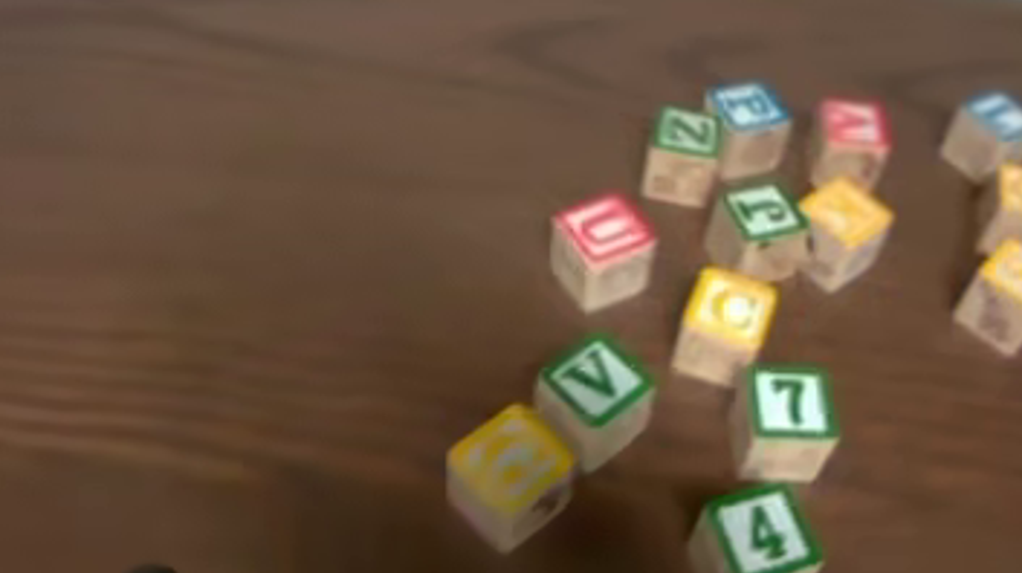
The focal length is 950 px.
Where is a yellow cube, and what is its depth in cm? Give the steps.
Location: (513, 470)
Edge pixels: (462, 515), (559, 437)
Size in pixels = √((559 − 462)² + (515 − 437)²) = 124 px
True size ≈ 4.1 cm
Depth = focal length × true size / size in pixels = 950 × 4.1 / 124 = 31.4 cm
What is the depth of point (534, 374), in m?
0.358
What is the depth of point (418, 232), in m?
0.395
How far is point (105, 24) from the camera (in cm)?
45.2
